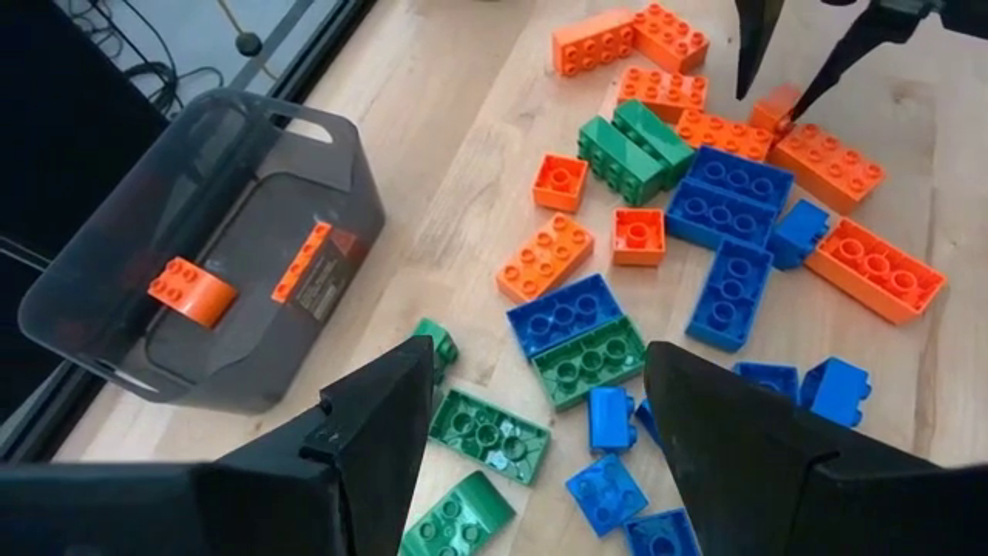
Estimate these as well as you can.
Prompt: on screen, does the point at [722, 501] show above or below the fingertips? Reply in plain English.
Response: In the photo, the point at [722, 501] is below the fingertips.

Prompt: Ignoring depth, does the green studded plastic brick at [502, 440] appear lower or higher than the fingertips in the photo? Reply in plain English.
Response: In the photo, the green studded plastic brick at [502, 440] appears lower than the fingertips.

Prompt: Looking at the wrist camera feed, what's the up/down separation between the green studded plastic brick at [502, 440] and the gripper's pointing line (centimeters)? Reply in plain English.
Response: In the wrist camera image, the vertical offset of the green studded plastic brick at [502, 440] from the gripper's pointing line is 12.9 centimetres down.

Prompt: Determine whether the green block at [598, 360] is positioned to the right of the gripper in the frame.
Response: yes

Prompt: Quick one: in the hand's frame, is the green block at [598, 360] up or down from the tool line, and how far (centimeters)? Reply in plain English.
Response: The up/down offset of the green block at [598, 360] from the tool axis, in the gripper's frame, is 9.3 centimetres down.

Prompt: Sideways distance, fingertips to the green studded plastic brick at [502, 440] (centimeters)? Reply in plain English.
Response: Seen from the wrist camera, the green studded plastic brick at [502, 440] is offset from the fingertips by 0.8 centimetres to the left.

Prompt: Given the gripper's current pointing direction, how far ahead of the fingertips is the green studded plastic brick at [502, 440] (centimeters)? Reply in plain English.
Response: In the gripper's forward direction, the gap from the tips to the green studded plastic brick at [502, 440] measures 14.4 centimetres.

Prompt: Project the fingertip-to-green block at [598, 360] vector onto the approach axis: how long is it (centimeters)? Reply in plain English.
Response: The remaining forward travel before the fingers are even with the green block at [598, 360] is 17.4 centimetres.

